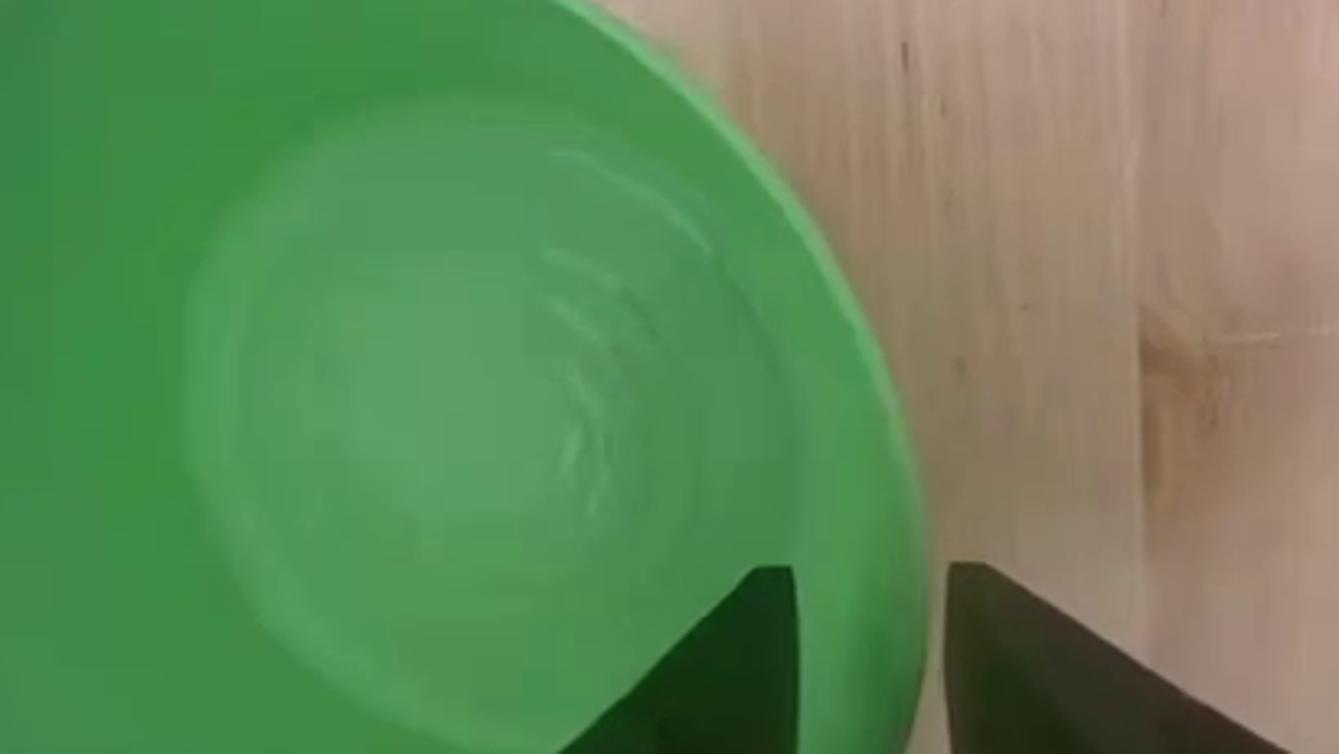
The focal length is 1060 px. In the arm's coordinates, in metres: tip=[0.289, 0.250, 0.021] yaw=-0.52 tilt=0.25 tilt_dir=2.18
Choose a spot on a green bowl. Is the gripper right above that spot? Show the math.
Green bowl: at (338, 367)
Where the gripper would land: (910, 513)
Error right in the image: about -0.079 m
Error up in the image: about 0.017 m
Image right, in the arm's axes = (cos(yaw), sin(yaw)) = (cos(-0.52), sin(-0.52)) = (0.868, -0.497)
Image up, in the arm's axes = (-sin(yaw), cos(yaw)) = (0.497, 0.868)
Move = error right * image right + error up * image up = -0.079 * (0.868, -0.497) + 0.017 * (0.497, 0.868) = (-0.060, 0.054) m
New position = tip + move = (0.289, 0.250) + (-0.060, 0.054) = (0.229, 0.304) m
Length of the move = sqrt((-0.060)^2 + 0.054^2) = 0.081 m
Lined up (within 0.02 m)? 0.081 >= 0.02, so no
